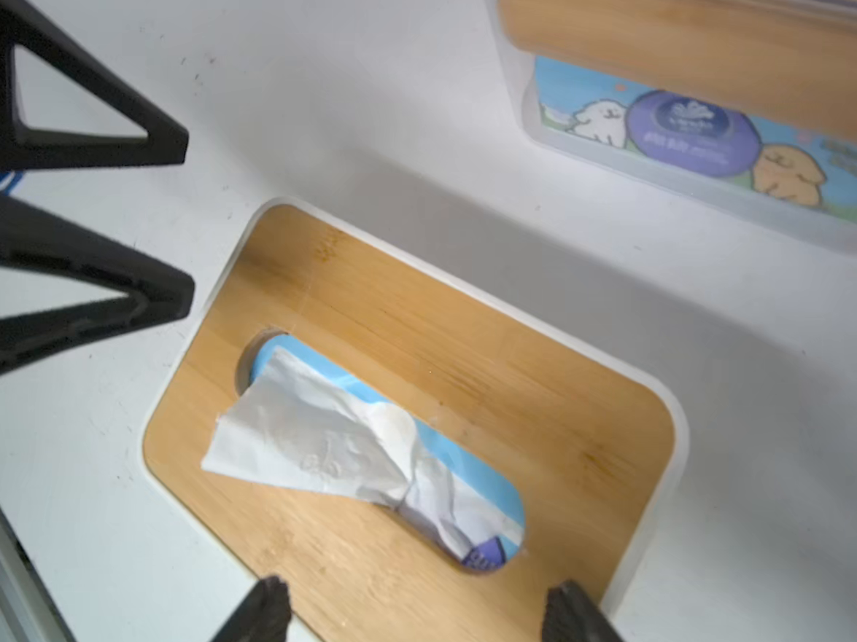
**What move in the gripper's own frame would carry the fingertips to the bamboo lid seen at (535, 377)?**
1.6 in to the right / 0.3 in up / 2.7 in forward

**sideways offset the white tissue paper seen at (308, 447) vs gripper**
1.3 in to the left

